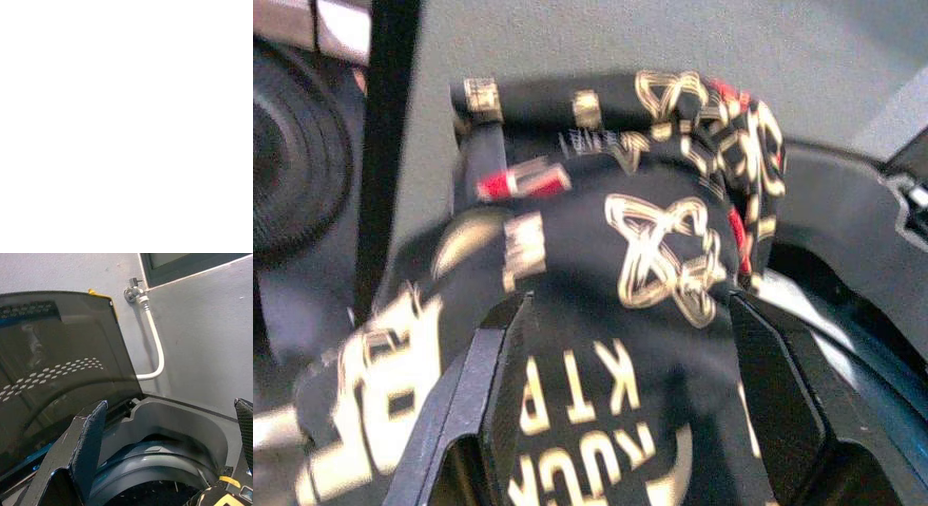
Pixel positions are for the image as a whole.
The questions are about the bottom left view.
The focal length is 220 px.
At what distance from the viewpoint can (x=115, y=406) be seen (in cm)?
51.6

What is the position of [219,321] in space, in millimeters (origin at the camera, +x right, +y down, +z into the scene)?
(297, -185, 666)

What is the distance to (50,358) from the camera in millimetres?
439

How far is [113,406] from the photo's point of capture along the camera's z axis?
51.7 cm

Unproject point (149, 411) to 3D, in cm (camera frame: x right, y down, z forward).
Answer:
(5.5, 7.6, 51.6)

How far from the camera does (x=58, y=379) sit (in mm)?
448

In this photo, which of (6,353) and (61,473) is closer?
(61,473)

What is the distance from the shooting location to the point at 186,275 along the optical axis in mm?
706

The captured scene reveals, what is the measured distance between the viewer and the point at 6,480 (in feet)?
1.26

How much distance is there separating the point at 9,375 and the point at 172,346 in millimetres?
601

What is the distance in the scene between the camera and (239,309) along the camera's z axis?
60.9cm

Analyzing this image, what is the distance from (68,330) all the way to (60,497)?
1.406ft

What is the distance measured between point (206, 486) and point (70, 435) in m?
0.45

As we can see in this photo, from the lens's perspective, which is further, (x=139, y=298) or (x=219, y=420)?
(x=139, y=298)

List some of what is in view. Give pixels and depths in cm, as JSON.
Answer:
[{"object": "tinted lid", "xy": [41, 368], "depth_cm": 42.9}]

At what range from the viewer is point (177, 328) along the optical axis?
0.80 metres

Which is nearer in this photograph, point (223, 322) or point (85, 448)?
point (85, 448)

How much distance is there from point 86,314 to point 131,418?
25.8cm
